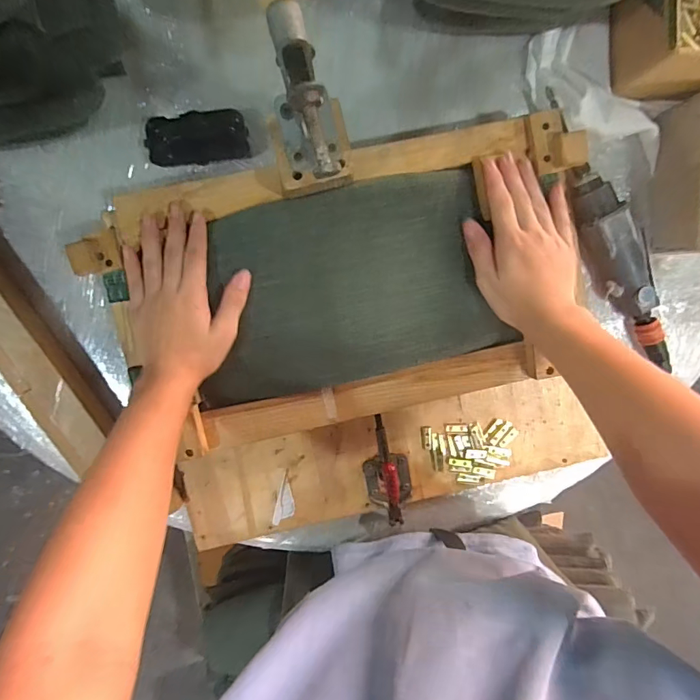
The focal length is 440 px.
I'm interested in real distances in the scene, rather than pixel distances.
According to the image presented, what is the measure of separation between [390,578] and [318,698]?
0.13 m

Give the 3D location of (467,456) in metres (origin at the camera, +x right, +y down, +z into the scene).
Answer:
(0.147, 0.134, 0.556)

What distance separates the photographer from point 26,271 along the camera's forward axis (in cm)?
52.0

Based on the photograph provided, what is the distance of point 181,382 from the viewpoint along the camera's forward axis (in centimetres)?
42.2

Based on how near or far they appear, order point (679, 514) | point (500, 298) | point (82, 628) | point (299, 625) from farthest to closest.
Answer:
point (500, 298) > point (299, 625) > point (679, 514) > point (82, 628)

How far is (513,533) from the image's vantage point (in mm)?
593

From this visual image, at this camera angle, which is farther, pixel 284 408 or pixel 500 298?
pixel 284 408

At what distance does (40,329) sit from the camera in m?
0.51

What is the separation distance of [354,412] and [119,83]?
0.44m

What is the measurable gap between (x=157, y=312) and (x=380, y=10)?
1.379ft

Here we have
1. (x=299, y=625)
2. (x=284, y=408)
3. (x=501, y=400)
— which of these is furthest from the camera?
(x=501, y=400)

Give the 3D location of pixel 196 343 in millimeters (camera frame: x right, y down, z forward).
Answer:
(-152, -6, 439)

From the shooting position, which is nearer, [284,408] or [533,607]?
[533,607]

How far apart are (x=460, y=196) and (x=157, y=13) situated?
0.38m

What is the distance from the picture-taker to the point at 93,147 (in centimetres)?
50.0

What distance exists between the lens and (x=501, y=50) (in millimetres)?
512

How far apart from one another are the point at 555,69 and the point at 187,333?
507mm

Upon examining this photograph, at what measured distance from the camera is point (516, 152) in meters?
0.48

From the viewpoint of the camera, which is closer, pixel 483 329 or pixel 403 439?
pixel 483 329

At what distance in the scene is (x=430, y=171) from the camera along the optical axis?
1.553 ft

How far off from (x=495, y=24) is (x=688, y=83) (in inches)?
8.28

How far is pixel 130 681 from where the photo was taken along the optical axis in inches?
11.08

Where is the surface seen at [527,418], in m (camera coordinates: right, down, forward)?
(0.226, 0.087, 0.562)
